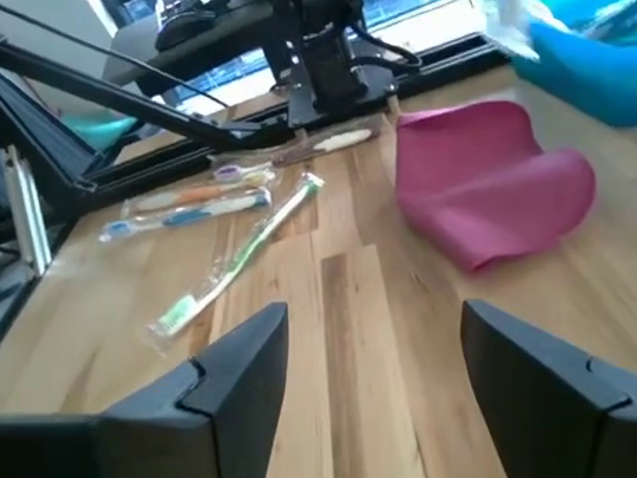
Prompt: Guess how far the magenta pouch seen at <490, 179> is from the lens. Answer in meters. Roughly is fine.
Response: Approximately 0.30 meters.

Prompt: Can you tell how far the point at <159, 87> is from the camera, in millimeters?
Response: Approximately 801 millimeters.

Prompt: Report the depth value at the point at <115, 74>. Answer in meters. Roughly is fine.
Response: Approximately 0.81 meters.

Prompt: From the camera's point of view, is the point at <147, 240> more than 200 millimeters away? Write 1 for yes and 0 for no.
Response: 1

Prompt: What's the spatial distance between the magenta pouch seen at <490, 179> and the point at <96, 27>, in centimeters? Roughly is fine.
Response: Approximately 345 centimeters.

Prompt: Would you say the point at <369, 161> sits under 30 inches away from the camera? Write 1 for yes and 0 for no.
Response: 1

